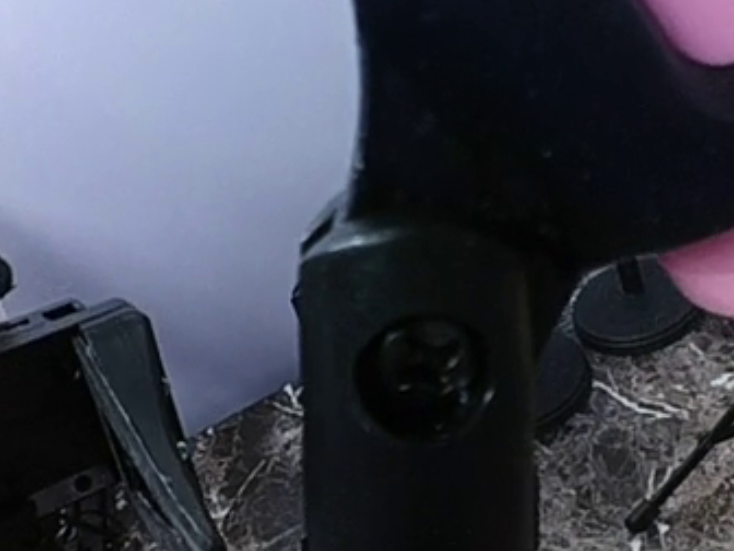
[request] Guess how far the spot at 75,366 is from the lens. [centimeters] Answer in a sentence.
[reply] The camera is separated from the spot at 75,366 by 19.9 centimeters.
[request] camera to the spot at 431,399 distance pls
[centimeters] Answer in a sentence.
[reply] The estimated depth of the spot at 431,399 from the camera is 6.4 centimeters.
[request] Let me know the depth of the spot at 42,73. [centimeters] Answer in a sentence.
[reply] The camera is separated from the spot at 42,73 by 57.8 centimeters.
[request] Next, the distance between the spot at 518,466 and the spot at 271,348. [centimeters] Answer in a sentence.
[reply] Taking depth into account, the spot at 518,466 and the spot at 271,348 are 68.5 centimeters apart.
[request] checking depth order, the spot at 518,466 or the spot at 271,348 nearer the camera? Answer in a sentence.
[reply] Of the two, the spot at 518,466 and the spot at 271,348, the one nearest the camera is the spot at 518,466.
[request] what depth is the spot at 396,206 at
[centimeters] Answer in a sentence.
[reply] From the look of it, the spot at 396,206 is 6.2 centimeters from the camera.
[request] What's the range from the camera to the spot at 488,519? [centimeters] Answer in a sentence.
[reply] Seen from the camera, the spot at 488,519 lies at a depth of 6.7 centimeters.
